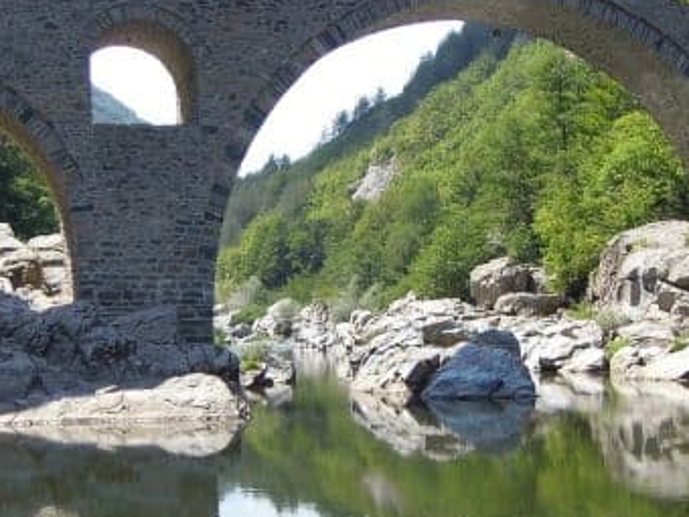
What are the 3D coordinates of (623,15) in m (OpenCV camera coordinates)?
(5.16, -4.48, 21.11)

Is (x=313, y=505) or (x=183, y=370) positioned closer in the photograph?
(x=313, y=505)

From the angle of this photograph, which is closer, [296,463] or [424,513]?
[424,513]

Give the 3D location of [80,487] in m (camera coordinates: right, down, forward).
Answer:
(-2.38, 2.08, 10.38)

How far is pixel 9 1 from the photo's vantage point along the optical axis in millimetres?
17160

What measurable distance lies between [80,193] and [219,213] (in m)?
2.07

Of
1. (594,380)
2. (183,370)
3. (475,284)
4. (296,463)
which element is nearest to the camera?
(296,463)

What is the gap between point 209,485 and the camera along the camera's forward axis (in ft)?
34.9

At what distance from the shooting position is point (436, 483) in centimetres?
1068

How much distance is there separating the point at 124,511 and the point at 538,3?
46.8 feet

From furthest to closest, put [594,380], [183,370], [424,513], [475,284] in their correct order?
[475,284], [594,380], [183,370], [424,513]

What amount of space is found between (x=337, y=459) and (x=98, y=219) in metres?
6.51

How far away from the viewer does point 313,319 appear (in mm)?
61645

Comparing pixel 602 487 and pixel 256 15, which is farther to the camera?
pixel 256 15

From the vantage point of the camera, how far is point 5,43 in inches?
673

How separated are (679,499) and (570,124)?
33.5 meters

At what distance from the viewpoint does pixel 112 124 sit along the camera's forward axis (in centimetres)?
1789

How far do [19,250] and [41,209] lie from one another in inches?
415

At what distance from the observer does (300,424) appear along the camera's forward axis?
54.0ft

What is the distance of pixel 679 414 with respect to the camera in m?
16.6

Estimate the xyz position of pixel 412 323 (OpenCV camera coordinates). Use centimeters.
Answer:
(145, 139, 2421)

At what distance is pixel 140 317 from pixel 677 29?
11.5 m

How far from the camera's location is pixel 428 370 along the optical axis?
68.2 feet
